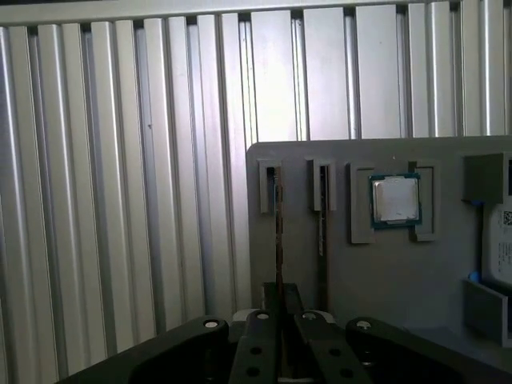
The physical width of the square silver processor located at column 395, row 192 comes out to 32 mm.
Along the camera's viewing axis, the square silver processor located at column 395, row 192 is 220 mm out.
